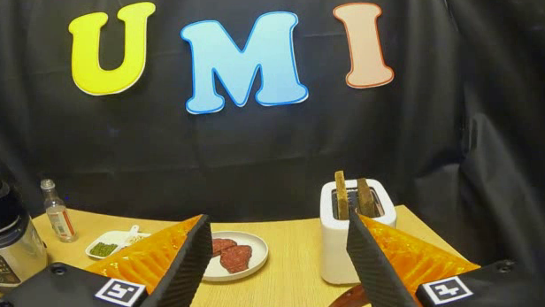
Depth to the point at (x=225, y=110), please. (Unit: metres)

Looks like 0.768 metres.

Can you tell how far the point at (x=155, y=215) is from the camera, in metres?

The point at (x=155, y=215) sits about 0.817 metres away.

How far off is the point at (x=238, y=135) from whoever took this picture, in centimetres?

Approximately 78.3 centimetres.

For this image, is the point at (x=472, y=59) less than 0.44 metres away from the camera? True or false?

false

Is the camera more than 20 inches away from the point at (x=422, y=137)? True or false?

true

